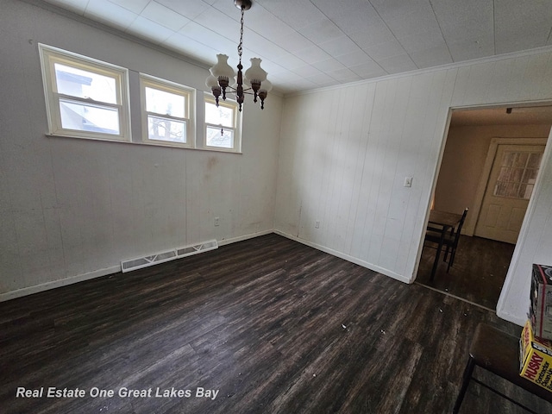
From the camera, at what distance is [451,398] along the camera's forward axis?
1.47 metres

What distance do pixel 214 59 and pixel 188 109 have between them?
0.72 metres

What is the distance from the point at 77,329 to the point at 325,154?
3563 millimetres

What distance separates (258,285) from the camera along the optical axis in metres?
2.64

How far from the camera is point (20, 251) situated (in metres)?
2.10

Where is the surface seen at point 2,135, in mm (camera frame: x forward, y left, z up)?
(1909, 2316, 602)

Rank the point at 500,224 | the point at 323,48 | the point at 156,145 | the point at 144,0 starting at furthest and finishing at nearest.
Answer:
the point at 500,224 → the point at 156,145 → the point at 323,48 → the point at 144,0

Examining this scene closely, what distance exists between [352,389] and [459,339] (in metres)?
1.22

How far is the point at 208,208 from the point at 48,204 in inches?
67.9

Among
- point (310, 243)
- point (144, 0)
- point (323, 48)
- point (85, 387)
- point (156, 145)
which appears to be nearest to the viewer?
point (85, 387)

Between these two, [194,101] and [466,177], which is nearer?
[194,101]

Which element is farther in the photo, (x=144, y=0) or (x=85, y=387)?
(x=144, y=0)

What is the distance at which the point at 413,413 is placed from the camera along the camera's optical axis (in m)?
1.36

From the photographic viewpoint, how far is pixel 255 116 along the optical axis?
3820 millimetres

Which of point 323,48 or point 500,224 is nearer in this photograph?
point 323,48

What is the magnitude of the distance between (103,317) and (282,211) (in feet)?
10.1

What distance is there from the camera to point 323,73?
301cm

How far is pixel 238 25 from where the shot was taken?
2.03 m

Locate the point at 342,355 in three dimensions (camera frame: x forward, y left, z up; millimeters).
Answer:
(1756, -520, -1157)

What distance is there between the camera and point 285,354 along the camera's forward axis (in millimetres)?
1726

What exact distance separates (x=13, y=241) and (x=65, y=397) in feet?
5.19

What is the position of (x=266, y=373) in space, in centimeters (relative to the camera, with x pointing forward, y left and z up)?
(156, 7, -115)

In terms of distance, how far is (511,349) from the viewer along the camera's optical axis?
1314 millimetres
